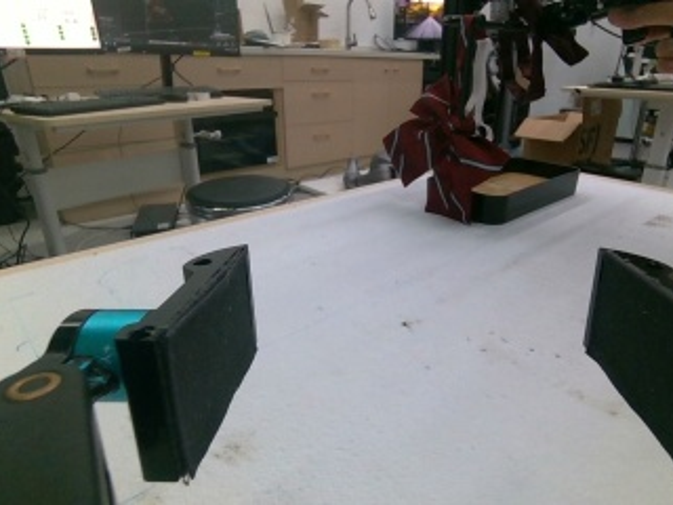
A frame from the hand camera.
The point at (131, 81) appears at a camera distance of 2.30 m.
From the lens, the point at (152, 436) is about 0.07 m away.
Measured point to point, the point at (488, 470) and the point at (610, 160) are 2.65 m apart.
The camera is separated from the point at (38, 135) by 1.56 m.
